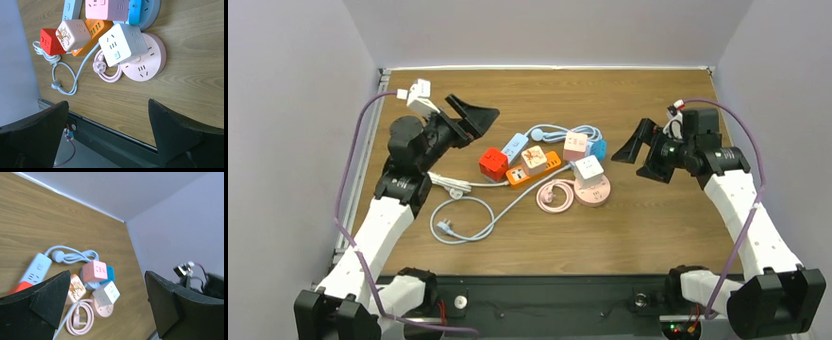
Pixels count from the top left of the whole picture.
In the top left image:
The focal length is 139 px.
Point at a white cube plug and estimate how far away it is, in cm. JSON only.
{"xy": [120, 45], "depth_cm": 23.1}
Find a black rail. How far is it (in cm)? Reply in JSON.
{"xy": [115, 133], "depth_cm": 44.1}
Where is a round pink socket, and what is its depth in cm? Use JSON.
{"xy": [149, 63], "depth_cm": 27.0}
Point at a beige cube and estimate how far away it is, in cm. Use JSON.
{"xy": [71, 34], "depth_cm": 30.8}
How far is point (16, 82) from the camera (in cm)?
72.6
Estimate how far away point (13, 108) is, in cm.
73.6
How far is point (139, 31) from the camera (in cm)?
25.1
